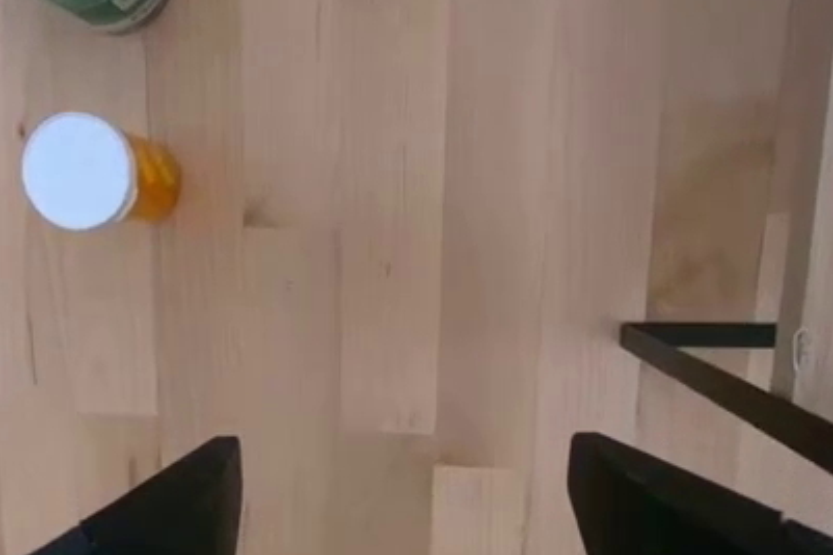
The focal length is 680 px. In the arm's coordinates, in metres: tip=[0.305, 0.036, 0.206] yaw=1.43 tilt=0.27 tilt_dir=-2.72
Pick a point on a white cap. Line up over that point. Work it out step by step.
White cap: pixel (79, 183)
Spot straight below the gripper: (432, 333)
Error right in the picture ≈ -0.132 m
Error up in the picture ≈ 0.063 m
Picture right, in the arm's axes = (cos(yaw), sin(yaw)) = (cos(1.43), sin(1.43)) = (0.140, 0.990)
Picture up, in the arm's axes = (-sin(yaw), cos(yaw)) = (-0.990, 0.140)
Move = error right × picture right + error up × picture up = -0.132 × (0.140, 0.990) + 0.063 × (-0.990, 0.140) = (-0.081, -0.122) m
New position = tip + move = (0.305, 0.036) + (-0.081, -0.122) = (0.224, -0.086) m
Length of the move = √((-0.081)² + (-0.122)²) = 0.146 m
Lined up already (within 0.02 m)? 0.146 ≥ 0.02, so no
